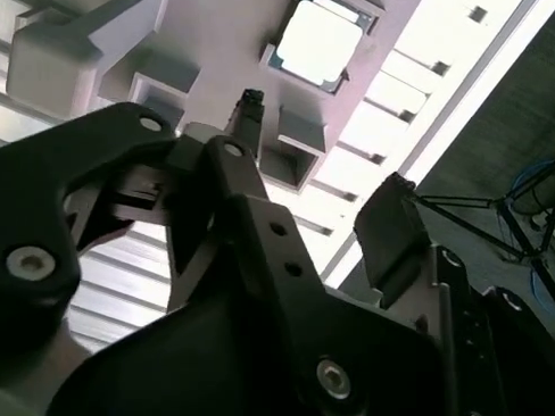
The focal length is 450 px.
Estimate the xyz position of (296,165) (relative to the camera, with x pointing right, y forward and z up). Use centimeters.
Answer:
(1.4, 32.4, 3.1)

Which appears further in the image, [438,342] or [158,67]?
[158,67]

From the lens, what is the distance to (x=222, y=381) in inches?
2.55

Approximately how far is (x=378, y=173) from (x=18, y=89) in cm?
25.5

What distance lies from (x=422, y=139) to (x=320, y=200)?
93mm

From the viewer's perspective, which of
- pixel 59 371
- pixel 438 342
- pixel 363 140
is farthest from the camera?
pixel 363 140

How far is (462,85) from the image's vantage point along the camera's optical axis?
1.003ft

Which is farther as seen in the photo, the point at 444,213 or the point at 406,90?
the point at 444,213

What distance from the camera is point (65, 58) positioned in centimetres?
15.8

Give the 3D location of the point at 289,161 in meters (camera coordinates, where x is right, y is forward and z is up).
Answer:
(0.009, 0.330, 0.034)

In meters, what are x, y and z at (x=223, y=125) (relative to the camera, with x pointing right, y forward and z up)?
(-0.039, 0.324, 0.059)

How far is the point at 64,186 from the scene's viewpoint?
0.079m

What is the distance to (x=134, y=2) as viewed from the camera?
219 millimetres

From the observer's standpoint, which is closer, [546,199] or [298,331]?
[298,331]

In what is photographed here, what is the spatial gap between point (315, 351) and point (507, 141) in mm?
1352

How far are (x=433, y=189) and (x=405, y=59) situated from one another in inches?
43.72

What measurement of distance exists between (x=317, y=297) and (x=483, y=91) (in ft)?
0.929

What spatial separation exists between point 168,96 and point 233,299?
0.850 ft

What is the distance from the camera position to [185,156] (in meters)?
0.108

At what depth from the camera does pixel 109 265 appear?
419 mm

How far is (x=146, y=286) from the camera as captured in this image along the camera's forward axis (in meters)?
0.433

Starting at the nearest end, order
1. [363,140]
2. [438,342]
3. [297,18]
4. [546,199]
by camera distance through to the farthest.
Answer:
[438,342] → [297,18] → [363,140] → [546,199]

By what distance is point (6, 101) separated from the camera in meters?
0.327
